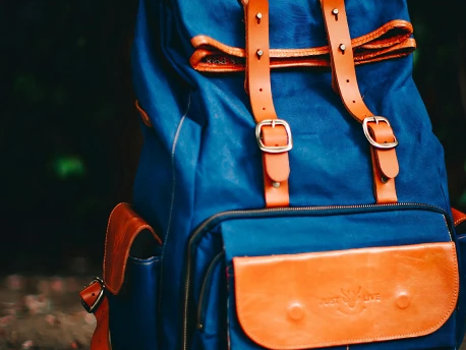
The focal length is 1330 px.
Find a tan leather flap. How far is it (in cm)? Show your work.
Location: (345, 295)
Endpoints: (237, 305), (457, 285)
Apparent size = √((457 − 237)² + (305 − 285)²) = 221 px
Physical size ≈ 22.0 cm
Distance from the camera = focal length × physical size / apparent size = 1330 × 22.0 / 221 = 132.4 cm
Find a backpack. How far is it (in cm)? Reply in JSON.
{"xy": [280, 193], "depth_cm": 133.9}
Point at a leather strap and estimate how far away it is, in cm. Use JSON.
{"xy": [264, 94], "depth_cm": 137.7}
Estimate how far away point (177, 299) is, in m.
1.32
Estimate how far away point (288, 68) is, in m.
1.41
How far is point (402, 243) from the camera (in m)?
1.35
